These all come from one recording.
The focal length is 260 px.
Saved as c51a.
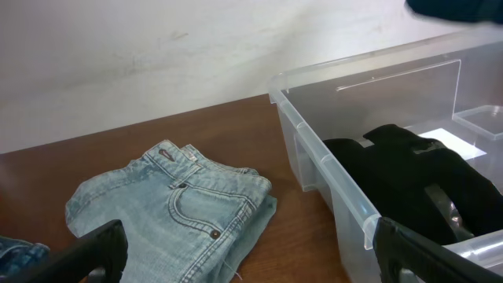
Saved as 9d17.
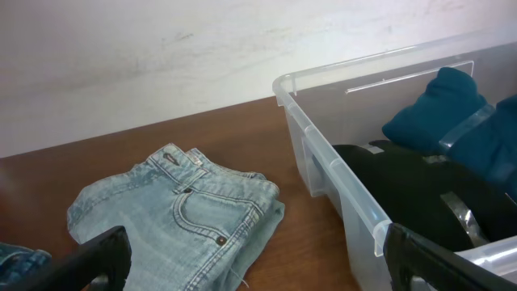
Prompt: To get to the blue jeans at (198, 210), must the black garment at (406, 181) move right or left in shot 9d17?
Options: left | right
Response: left

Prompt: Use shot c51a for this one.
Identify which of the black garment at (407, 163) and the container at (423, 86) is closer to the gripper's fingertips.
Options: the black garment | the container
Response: the black garment

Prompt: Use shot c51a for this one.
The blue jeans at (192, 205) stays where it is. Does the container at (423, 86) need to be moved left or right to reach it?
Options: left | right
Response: left

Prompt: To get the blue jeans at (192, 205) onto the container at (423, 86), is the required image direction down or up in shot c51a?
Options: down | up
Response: up

